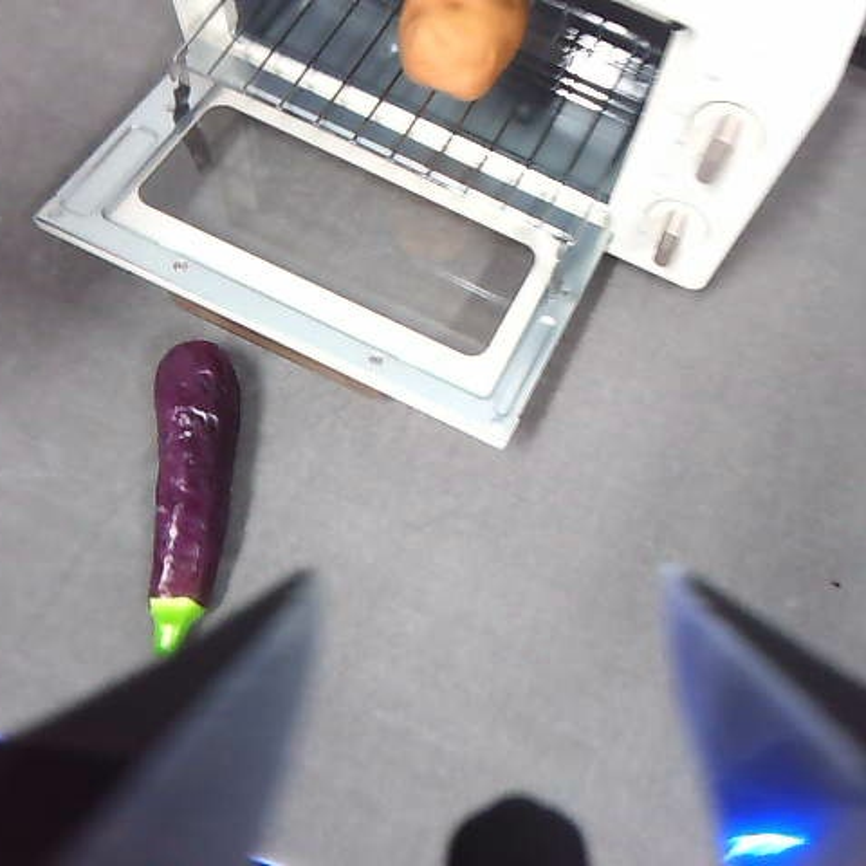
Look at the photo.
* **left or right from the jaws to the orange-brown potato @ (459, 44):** Left
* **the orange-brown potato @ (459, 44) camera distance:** 422 millimeters
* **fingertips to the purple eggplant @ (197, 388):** 353 millimeters
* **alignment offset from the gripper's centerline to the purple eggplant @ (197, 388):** Left: 166 millimeters, then down: 66 millimeters
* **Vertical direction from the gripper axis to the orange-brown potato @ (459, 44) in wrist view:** Up
